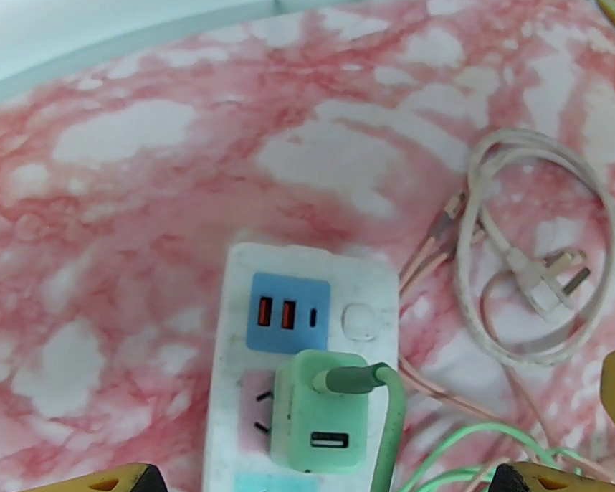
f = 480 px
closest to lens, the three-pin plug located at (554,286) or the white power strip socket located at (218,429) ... The white power strip socket.
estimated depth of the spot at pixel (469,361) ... 24.3 cm.
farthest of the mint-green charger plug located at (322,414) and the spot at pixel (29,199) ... The spot at pixel (29,199).
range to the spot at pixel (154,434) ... 19.8 cm.
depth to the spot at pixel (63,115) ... 25.0 cm.
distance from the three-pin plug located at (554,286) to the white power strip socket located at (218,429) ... 18.9 cm.
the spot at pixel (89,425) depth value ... 19.3 cm.
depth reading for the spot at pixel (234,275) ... 20.4 cm.
